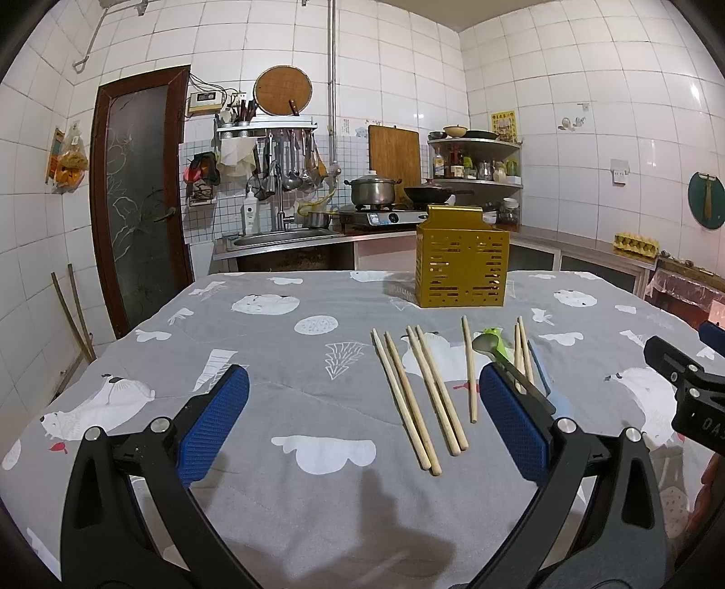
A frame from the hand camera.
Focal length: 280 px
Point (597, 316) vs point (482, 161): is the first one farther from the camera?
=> No
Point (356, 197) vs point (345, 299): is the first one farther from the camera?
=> Yes
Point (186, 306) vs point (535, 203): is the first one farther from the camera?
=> No
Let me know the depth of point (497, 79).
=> 1.67 m
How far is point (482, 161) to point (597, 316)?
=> 1.84 m
